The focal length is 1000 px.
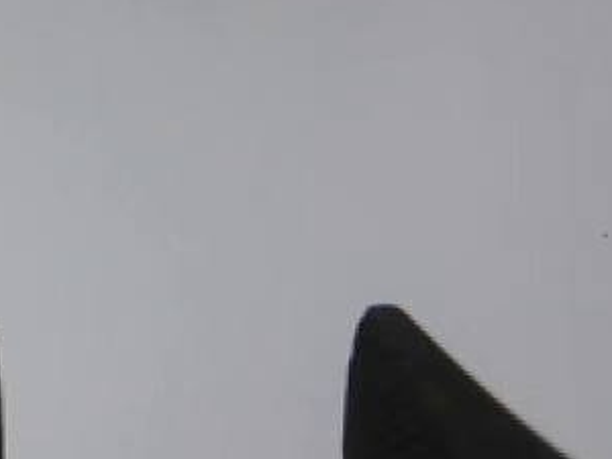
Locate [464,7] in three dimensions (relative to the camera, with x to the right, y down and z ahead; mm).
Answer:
(73, -104, 476)

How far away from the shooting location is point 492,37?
465 millimetres

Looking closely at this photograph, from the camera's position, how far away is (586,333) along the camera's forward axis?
1.242ft

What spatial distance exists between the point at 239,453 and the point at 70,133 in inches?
6.24

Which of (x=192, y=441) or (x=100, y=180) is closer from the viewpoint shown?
(x=192, y=441)

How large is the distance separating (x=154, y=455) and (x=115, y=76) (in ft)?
0.588

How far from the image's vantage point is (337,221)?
399mm

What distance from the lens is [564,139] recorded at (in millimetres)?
432

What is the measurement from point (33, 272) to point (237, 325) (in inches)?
3.19

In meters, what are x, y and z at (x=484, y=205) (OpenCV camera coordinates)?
(0.070, -0.010, 0.409)

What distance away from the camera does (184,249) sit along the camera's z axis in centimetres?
38.6

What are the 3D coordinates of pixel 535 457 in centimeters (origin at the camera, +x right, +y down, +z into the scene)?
(1.9, 1.9, 9.0)

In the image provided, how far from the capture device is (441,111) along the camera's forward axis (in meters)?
0.437

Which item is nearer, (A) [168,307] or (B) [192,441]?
(B) [192,441]

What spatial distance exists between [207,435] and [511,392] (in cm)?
10.7

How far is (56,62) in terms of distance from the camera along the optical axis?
0.440 metres

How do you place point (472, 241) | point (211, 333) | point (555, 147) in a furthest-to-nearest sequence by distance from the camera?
point (555, 147)
point (472, 241)
point (211, 333)

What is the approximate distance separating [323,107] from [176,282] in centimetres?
10.9

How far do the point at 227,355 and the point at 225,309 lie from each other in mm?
19

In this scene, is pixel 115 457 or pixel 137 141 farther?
pixel 137 141

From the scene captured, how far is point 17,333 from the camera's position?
359 millimetres

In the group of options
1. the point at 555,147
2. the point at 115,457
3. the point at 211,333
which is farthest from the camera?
the point at 555,147

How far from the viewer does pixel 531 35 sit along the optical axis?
468mm
